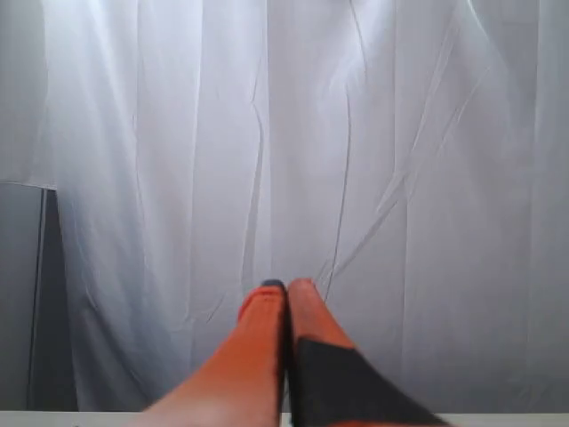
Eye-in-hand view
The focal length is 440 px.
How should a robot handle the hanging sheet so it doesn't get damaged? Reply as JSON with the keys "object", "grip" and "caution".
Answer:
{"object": "pale hanging sheet", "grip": "pinch a loose fold gently", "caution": "move slowly and avoid pulling hard, so it doesn't tear or come down"}
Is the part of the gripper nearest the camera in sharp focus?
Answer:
No, the nearest part of the gripper is blurry.
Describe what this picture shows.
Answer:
A blurry orange and black gripper points up from the bottom of the view toward a pale, creased sheet hanging like a curtain, with a grey surface visible at the left.
Which is farther away in this picture, the point at column 243, row 322 or the point at column 325, row 267?
Answer:
The point at column 325, row 267 is the farther one.
I'd like the distance from the camera to the white curtain at column 356, row 133. (in centimeters)
Answer:
About 81.5 cm from the camera.
